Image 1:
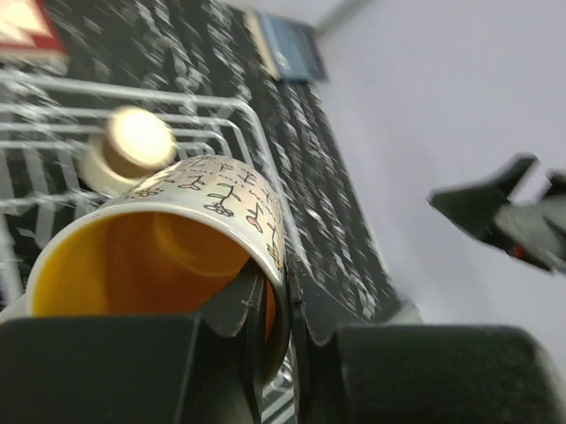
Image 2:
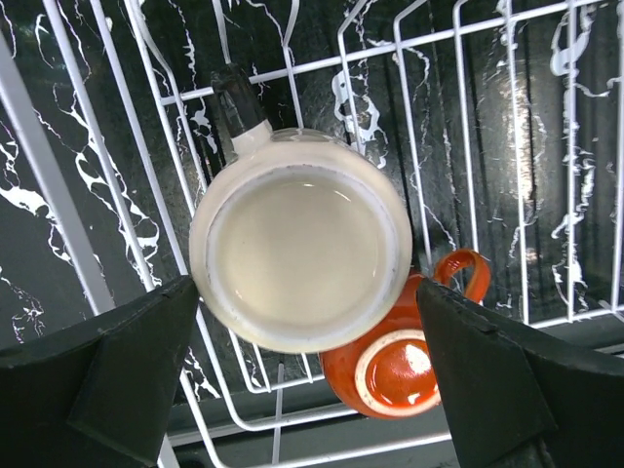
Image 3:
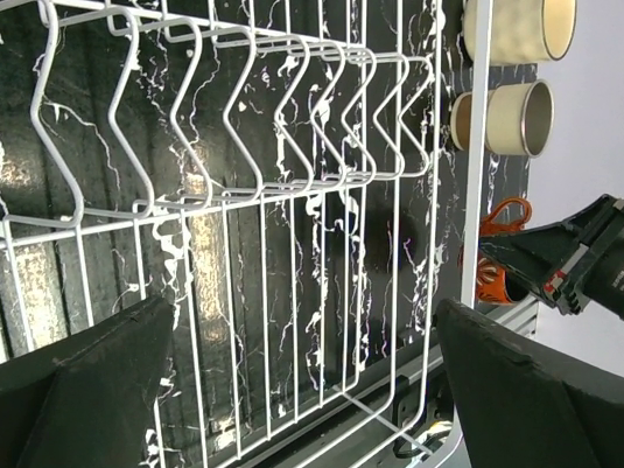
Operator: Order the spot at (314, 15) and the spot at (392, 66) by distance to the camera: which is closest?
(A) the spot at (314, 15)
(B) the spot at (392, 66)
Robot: A
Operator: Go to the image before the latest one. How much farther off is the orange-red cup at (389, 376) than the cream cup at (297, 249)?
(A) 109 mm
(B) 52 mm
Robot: B
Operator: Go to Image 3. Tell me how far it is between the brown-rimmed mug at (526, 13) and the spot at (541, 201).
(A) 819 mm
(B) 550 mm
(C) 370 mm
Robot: C
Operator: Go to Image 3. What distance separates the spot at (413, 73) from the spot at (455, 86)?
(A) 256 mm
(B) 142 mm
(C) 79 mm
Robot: C
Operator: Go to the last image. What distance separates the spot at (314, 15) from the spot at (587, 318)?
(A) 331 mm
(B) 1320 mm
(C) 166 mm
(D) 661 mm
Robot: D
